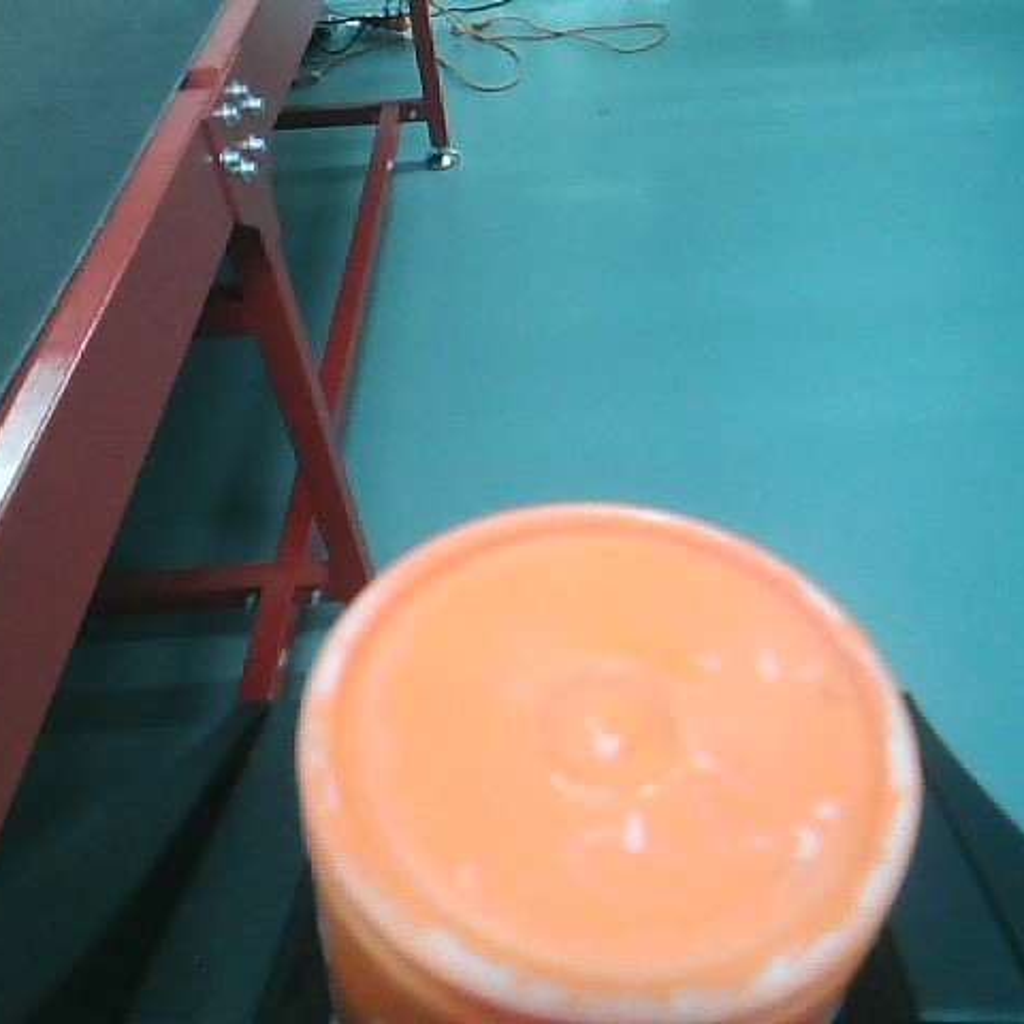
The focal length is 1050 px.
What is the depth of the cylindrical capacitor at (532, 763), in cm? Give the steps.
Physical size ≈ 5.1 cm
Opposite edges: (297, 763), (918, 763)
Size in pixels = 918 − 297 = 621 px
Distance = focal length × physical size / size in pixels = 1050 × 5.1 / 621 = 8.6 cm
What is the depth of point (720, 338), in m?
1.852
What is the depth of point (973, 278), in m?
1.911
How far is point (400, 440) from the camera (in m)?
1.737
